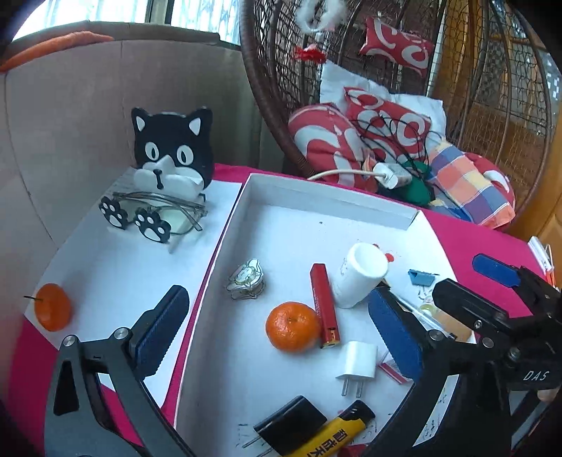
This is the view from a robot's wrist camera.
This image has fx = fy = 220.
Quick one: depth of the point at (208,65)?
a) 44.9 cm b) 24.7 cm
a

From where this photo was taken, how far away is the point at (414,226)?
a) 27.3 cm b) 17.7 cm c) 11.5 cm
a

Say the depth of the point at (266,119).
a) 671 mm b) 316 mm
b

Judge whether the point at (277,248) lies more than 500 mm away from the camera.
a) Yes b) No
b

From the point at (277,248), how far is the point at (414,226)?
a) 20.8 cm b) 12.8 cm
a

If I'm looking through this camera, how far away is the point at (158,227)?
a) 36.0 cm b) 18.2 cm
b

